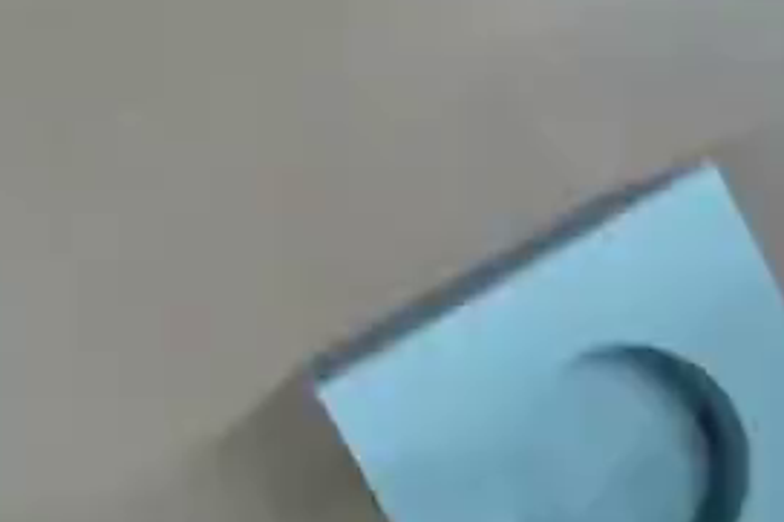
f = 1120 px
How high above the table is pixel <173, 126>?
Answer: Its height is 0 mm.
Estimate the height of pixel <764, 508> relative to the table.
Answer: It's 79 mm up.
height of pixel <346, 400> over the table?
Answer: It's 78 mm up.
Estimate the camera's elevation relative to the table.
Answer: It's 285 mm up.
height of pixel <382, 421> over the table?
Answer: It's 78 mm up.
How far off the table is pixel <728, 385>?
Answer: Its height is 79 mm.
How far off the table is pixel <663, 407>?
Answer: It's 68 mm up.
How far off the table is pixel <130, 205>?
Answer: It's 0 mm up.
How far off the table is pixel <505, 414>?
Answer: It's 78 mm up.
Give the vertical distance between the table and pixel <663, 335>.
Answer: It's 79 mm up.
